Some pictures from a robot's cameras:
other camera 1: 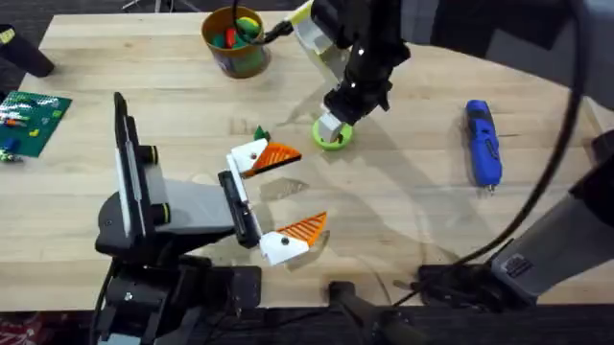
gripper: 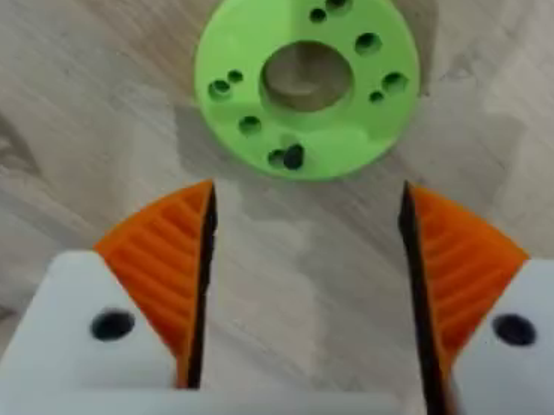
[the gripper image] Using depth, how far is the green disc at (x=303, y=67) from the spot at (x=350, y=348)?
approx. 176 millimetres
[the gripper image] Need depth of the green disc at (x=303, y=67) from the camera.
approx. 229 millimetres
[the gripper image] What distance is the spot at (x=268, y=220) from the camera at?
approx. 276 millimetres
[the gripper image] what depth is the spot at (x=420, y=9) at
approx. 213 millimetres
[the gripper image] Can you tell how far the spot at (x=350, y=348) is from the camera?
approx. 327 millimetres
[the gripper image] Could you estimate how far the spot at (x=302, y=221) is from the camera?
approx. 276 millimetres
